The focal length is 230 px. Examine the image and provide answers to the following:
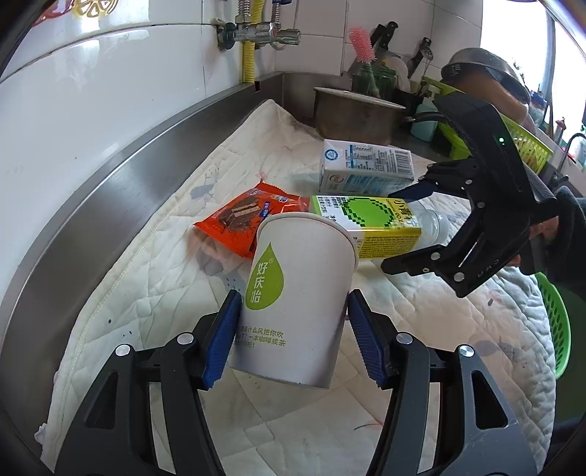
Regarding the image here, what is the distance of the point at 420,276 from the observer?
7.87 inches

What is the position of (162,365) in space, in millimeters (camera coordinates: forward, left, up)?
(55, 43, -42)

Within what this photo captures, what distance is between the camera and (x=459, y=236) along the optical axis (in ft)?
0.43

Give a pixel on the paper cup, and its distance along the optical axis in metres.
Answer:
(297, 304), 0.099 metres

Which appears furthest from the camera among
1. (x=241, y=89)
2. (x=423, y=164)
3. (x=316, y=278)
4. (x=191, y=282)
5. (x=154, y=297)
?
(x=423, y=164)

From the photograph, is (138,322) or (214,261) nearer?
(138,322)

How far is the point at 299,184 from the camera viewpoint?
0.969ft

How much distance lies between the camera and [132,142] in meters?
0.14

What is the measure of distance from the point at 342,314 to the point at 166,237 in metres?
0.16

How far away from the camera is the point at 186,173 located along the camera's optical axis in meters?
0.20

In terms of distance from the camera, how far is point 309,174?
313mm

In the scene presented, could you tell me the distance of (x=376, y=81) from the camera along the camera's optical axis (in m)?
0.45

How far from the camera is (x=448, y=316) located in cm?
16.8

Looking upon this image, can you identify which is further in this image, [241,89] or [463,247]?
[241,89]

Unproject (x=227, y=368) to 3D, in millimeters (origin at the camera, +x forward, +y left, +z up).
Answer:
(139, 49, -96)

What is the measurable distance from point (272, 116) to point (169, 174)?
0.28 metres

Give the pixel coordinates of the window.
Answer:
[513,44]

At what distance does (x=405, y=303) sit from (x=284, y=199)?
0.508 ft

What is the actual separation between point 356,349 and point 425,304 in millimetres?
82
